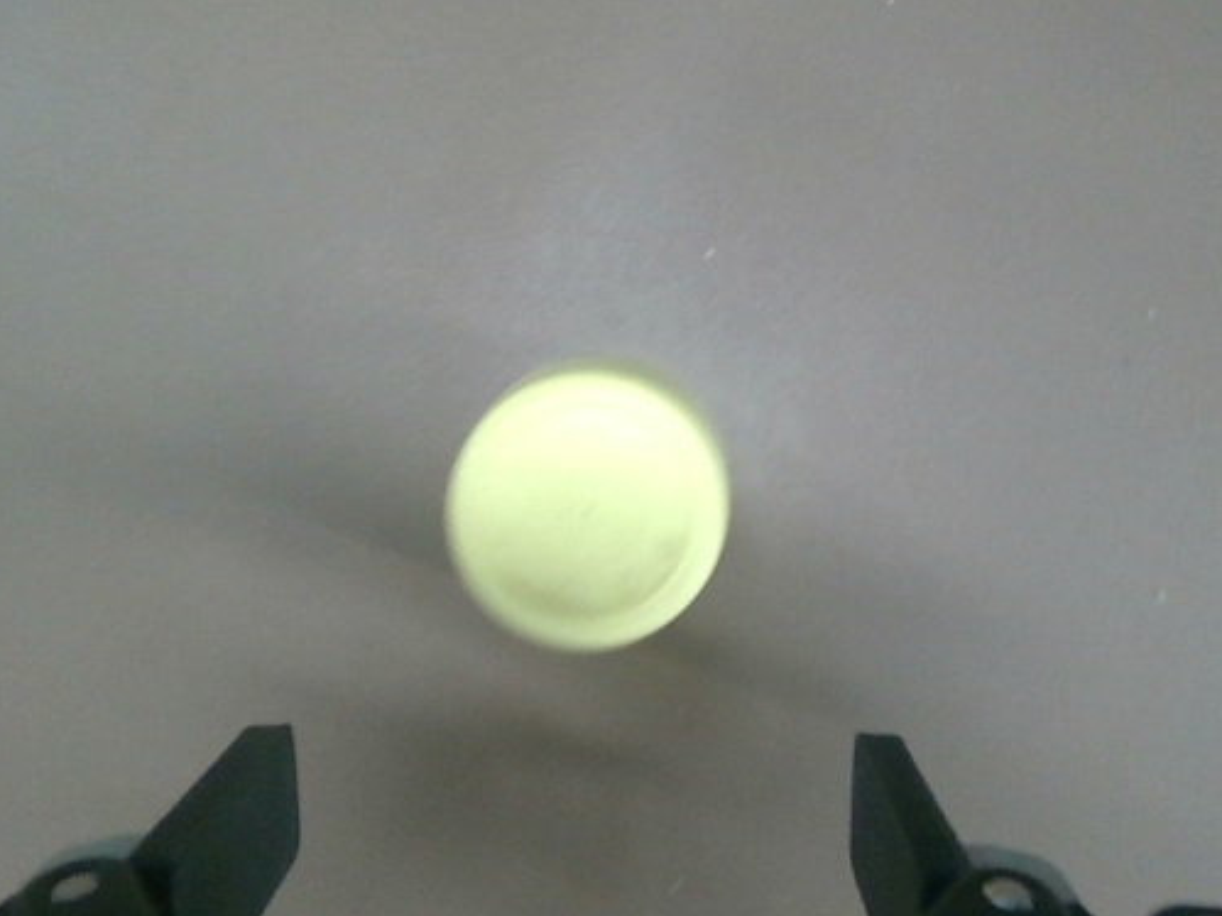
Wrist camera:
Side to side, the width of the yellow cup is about 57 mm.
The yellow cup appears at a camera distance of 187 mm.
